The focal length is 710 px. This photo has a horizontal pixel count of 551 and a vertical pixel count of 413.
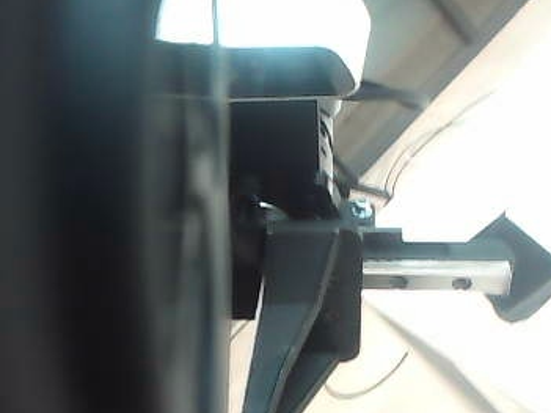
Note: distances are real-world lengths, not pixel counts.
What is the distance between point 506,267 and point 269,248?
0.091m

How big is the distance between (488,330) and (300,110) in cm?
49.8

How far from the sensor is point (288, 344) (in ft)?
0.660

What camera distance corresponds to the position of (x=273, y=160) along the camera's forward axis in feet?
0.757

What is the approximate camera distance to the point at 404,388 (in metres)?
0.704

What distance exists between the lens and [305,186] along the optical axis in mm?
227

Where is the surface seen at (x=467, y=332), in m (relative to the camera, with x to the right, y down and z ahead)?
(0.182, 0.119, 0.692)

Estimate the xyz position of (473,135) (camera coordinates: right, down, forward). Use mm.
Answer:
(265, -95, 968)

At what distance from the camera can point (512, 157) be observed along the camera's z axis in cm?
85.6

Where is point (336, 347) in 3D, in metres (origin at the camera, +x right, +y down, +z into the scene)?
(0.020, 0.045, 0.231)

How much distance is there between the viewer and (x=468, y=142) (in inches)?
37.83

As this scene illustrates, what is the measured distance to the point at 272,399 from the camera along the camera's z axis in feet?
0.632

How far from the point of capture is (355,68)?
0.651 feet

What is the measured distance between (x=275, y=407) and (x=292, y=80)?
0.090 metres

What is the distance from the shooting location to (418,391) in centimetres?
68.4

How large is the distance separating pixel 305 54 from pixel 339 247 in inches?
2.35
